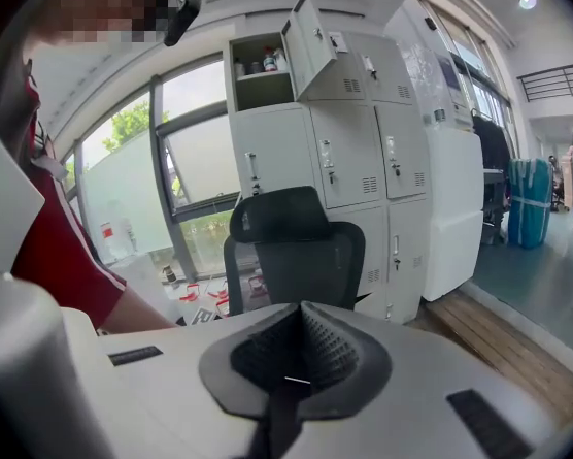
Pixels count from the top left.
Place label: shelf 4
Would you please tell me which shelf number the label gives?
The label gives shelf 4.
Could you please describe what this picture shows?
It shows a room with a black office chair in front of grey lockers, large windows on the left, and part of a person in red clothing at the left edge.
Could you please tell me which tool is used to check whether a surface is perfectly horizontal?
A spirit level
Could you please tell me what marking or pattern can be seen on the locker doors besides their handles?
The locker doors have small sets of horizontal vent slots.
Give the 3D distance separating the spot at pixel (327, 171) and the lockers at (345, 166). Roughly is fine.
Approximately 84 millimeters.
